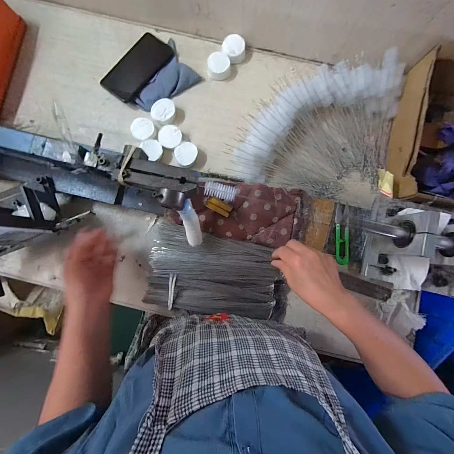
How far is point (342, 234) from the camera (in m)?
0.402
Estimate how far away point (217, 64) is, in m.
0.454
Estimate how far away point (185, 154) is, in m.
0.441
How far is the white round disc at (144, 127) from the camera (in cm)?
45.2
